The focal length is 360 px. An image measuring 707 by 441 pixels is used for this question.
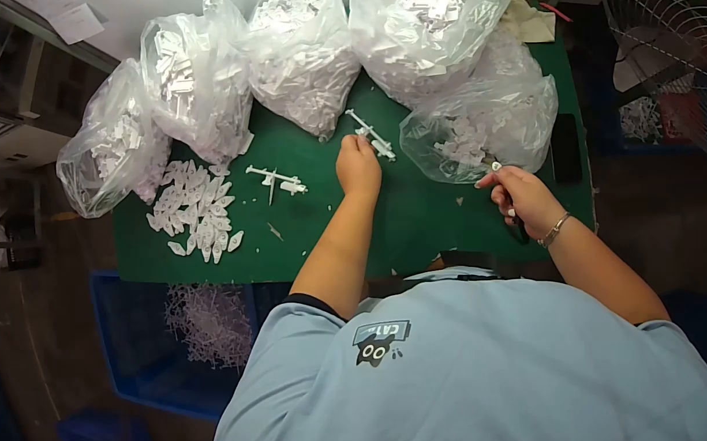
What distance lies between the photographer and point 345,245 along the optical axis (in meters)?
0.49

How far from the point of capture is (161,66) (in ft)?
1.92

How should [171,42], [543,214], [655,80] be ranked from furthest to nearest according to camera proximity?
[655,80] → [171,42] → [543,214]

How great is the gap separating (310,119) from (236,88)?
0.16 metres

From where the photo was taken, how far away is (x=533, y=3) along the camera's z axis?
64.7 centimetres

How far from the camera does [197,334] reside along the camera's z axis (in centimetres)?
152.5

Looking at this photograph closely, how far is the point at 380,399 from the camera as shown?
9.13 inches

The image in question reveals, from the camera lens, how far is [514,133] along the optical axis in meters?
0.58

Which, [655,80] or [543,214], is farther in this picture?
[655,80]

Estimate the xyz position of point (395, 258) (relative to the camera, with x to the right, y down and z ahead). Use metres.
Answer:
(0.085, 0.078, 0.712)

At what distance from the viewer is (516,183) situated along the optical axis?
43.1 centimetres

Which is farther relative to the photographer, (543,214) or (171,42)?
(171,42)

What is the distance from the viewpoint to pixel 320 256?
48.5cm

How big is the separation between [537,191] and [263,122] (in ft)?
1.89

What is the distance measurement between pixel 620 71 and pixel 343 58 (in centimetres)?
122.6

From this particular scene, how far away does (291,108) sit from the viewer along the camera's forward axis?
673mm

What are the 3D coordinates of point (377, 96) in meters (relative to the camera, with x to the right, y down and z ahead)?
(0.047, -0.255, 0.702)

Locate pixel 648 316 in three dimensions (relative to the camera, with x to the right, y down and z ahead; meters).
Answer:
(0.357, 0.133, 0.313)

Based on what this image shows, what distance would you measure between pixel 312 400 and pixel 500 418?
0.14 m

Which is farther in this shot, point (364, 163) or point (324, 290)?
point (364, 163)

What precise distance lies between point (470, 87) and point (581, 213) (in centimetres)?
37.2

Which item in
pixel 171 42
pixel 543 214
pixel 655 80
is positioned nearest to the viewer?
pixel 543 214

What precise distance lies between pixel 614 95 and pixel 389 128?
110.1 cm
